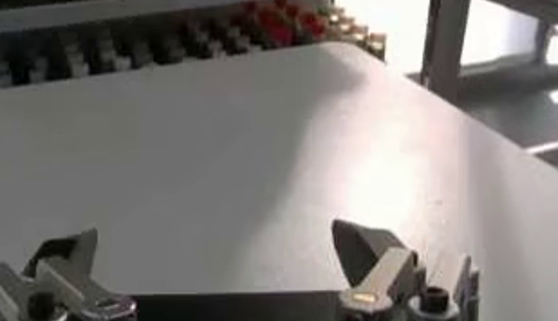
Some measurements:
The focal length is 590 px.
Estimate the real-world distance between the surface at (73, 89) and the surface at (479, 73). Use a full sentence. The distance from the surface at (73, 89) to the surface at (479, 73) is 84.2 inches.
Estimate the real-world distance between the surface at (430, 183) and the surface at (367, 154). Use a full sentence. The distance from the surface at (430, 183) to the surface at (367, 154) is 2.0 inches.
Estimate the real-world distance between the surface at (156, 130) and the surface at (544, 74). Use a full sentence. The distance from the surface at (156, 130) to the surface at (544, 74) is 94.7 inches.
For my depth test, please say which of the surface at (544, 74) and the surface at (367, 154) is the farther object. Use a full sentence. Between the surface at (544, 74) and the surface at (367, 154), the greater distance from the camera belongs to the surface at (544, 74).
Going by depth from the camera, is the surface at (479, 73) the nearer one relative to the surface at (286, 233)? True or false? false
